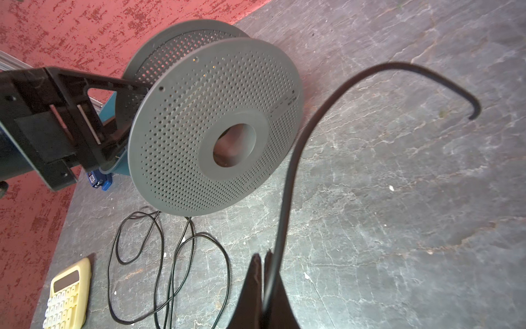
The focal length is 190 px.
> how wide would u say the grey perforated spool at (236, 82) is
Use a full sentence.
For the grey perforated spool at (236, 82), the width is 18.7 centimeters.
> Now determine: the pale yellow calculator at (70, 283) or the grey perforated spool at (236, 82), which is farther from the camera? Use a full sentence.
Measured from the camera, the farther of the pale yellow calculator at (70, 283) and the grey perforated spool at (236, 82) is the pale yellow calculator.
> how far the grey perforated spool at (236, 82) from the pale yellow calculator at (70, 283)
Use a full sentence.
From the grey perforated spool at (236, 82) to the pale yellow calculator at (70, 283) it is 56.5 centimeters.
